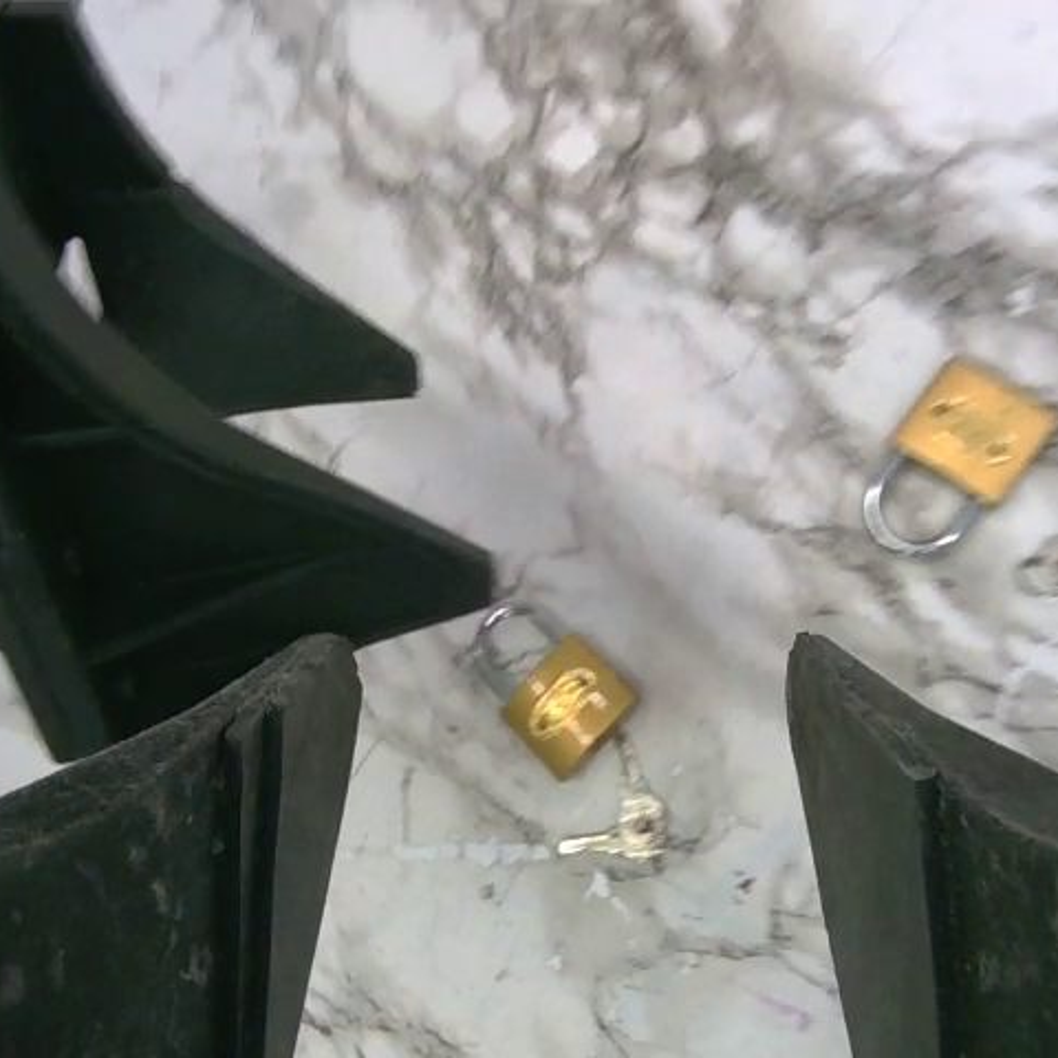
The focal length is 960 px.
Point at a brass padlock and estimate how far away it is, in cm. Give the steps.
Position in the image: (977, 428)
Edges: (890, 548), (1009, 384)
Size in the image = sqrt((1009 - 890)**2 + (548 - 384)**2) = 203 px
Real size ~ 5.9 cm
Distance from the camera = focal length * real size / size in the image = 960 * 5.9 / 203 = 27.9 cm
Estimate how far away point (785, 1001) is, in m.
0.274
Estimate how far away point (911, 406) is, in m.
0.296
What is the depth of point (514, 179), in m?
0.364
